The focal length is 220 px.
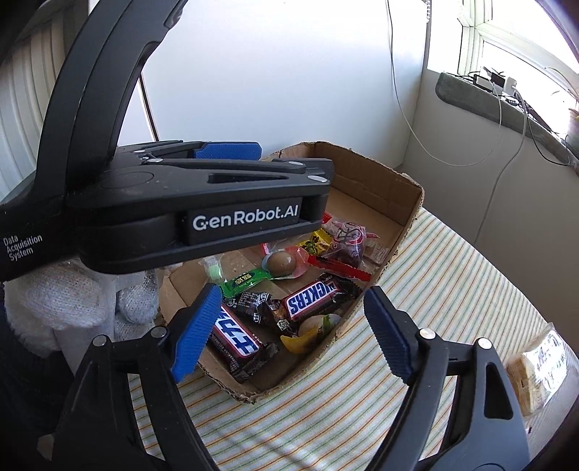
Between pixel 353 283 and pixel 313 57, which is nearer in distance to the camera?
pixel 353 283

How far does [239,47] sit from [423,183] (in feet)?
1.992

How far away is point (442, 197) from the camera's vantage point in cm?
53.5

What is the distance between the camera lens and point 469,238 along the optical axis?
49.4cm

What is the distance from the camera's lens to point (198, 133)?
213 millimetres

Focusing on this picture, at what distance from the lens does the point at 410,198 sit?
0.744 feet

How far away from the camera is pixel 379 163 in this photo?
0.240m

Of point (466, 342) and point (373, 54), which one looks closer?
point (466, 342)

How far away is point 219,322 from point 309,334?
6.7cm

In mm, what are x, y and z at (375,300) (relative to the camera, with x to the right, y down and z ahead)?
(41, 35, 99)

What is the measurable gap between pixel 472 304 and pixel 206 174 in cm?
27.0

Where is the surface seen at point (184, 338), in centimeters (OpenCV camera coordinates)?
(-4.0, 4.1, 7.0)

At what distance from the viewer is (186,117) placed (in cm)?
19.2

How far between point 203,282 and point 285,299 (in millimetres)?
85

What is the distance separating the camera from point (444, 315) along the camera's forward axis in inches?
6.84

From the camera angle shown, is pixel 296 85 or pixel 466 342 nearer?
pixel 466 342

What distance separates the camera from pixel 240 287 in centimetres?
18.4

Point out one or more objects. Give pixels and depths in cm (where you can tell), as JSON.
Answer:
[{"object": "wrapped bread pack", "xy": [539, 370]}, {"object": "packed brown egg", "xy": [280, 263], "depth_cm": 20.6}, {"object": "cardboard box", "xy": [398, 188], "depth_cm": 23.5}, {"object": "striped cloth", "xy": [452, 290], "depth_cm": 19.1}]
